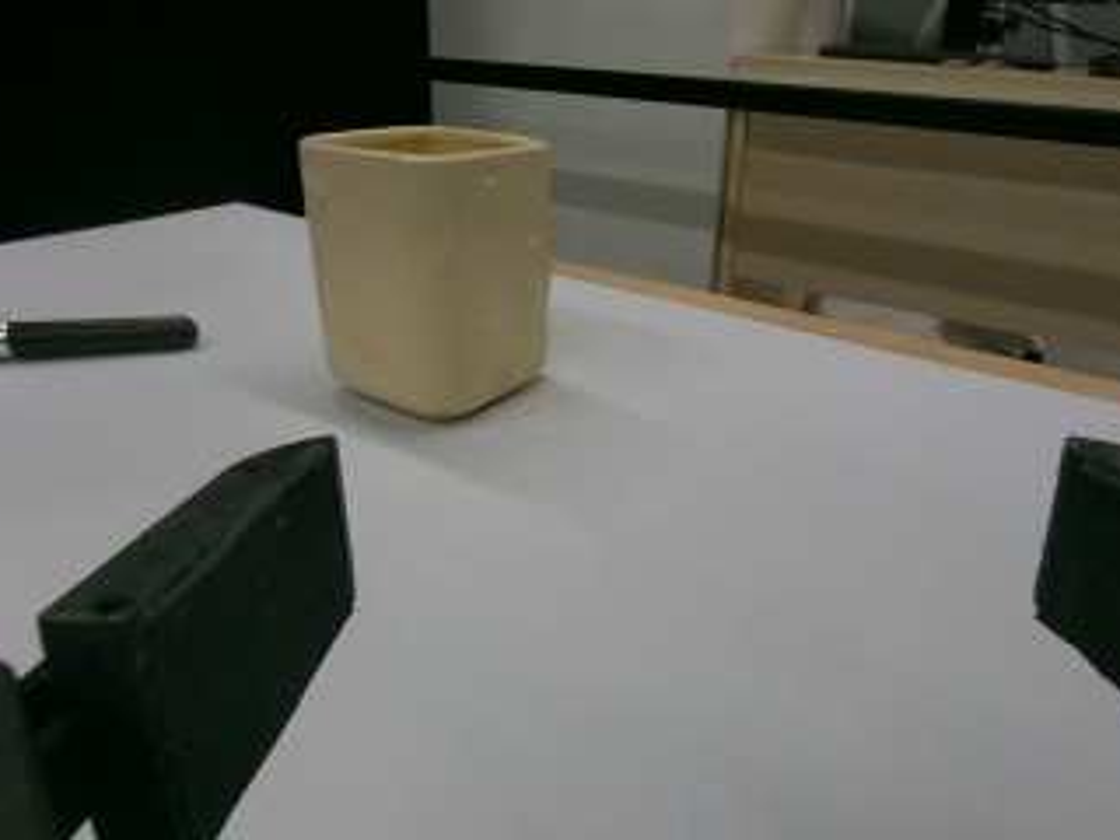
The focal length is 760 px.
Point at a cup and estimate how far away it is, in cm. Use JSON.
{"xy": [421, 194], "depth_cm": 27.4}
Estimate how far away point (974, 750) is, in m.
0.183
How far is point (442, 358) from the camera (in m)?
0.307
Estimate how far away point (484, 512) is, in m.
0.265
